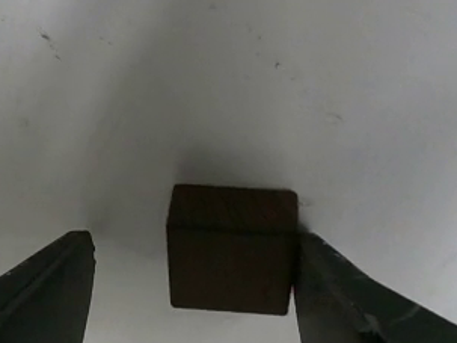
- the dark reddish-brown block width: 29mm
